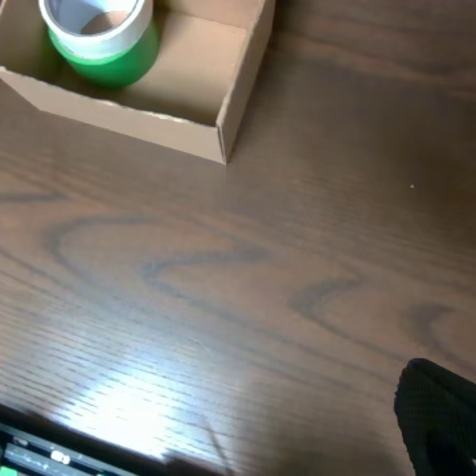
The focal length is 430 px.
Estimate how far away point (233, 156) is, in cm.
38.8
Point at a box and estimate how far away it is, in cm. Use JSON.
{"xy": [216, 33], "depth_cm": 40.2}
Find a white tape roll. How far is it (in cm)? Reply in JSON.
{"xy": [93, 46], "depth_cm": 31.1}
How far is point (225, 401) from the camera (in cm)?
36.5
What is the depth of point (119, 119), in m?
0.348
